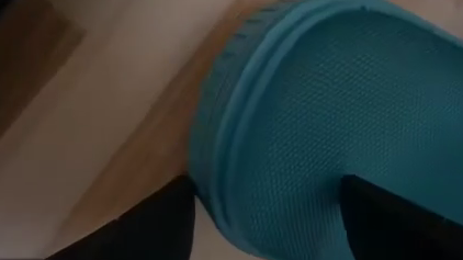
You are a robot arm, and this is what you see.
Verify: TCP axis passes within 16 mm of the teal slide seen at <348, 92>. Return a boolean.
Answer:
False
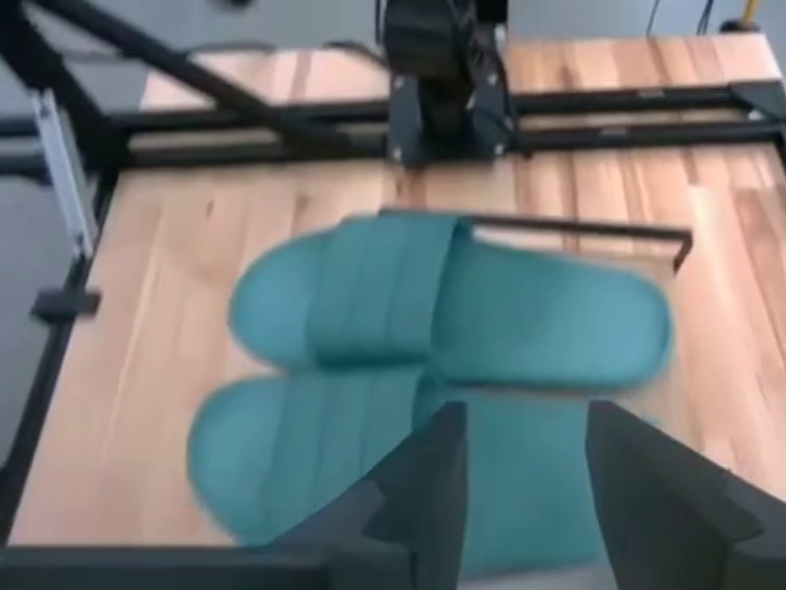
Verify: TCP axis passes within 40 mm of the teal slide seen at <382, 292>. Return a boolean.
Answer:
False
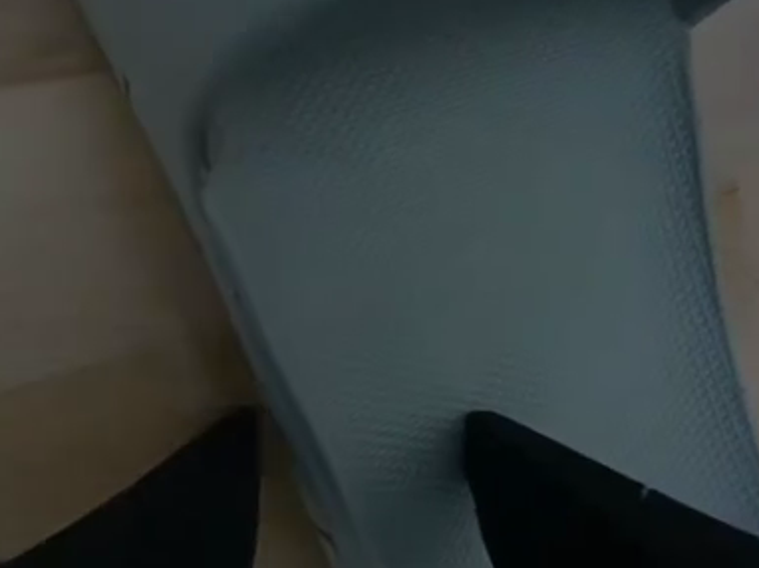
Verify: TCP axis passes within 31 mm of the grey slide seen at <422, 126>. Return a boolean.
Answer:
False
